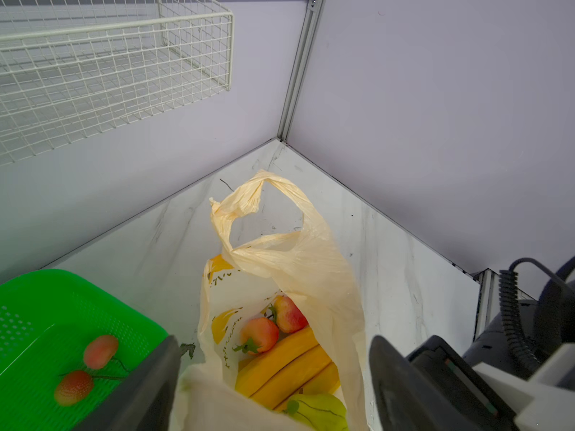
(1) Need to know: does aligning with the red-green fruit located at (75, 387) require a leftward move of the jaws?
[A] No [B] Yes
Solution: [B] Yes
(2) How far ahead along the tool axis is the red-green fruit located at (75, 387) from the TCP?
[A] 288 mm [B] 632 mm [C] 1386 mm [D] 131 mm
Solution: [D] 131 mm
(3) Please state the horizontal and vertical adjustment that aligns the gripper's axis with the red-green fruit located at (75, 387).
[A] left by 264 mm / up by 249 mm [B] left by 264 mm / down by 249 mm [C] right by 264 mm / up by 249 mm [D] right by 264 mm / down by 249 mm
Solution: [B] left by 264 mm / down by 249 mm
